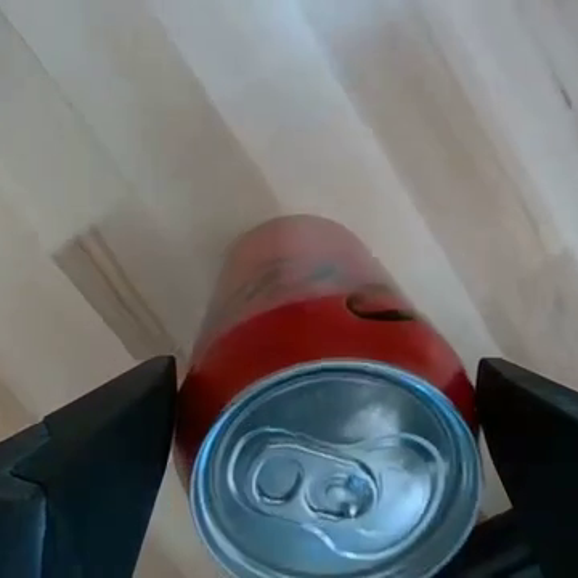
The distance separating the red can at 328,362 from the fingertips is 2 cm.
